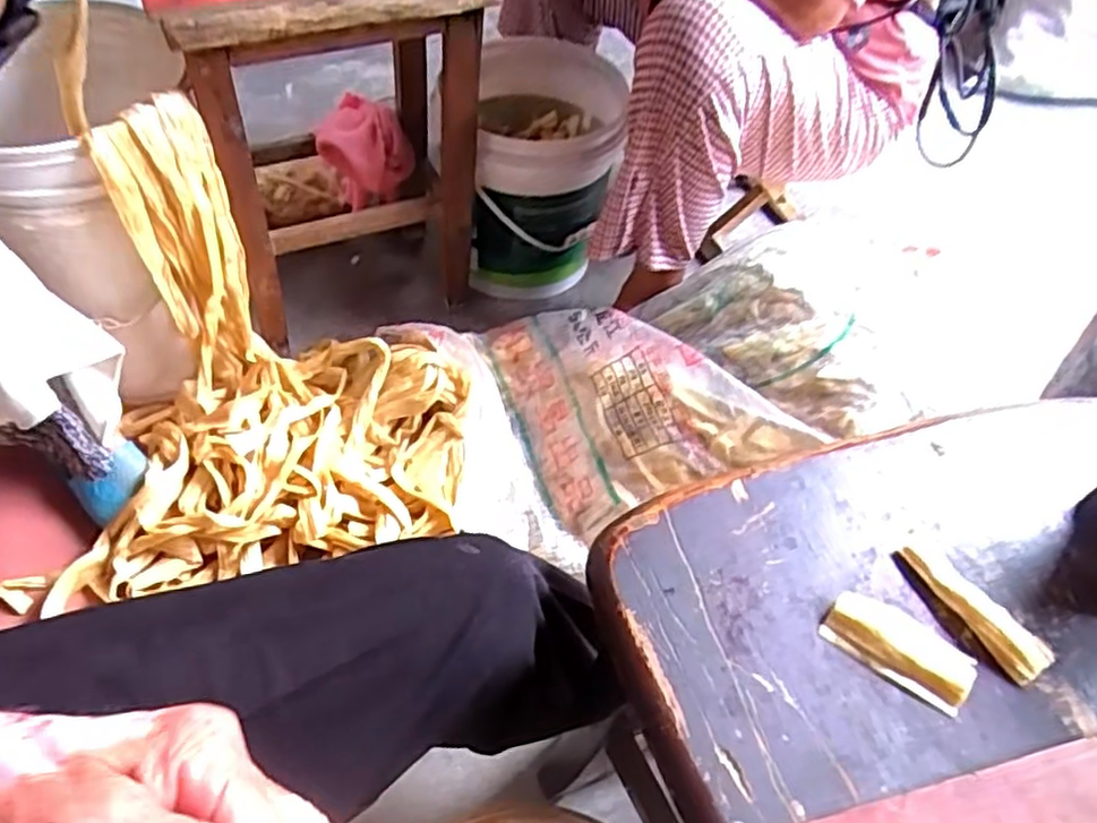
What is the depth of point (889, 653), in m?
0.401
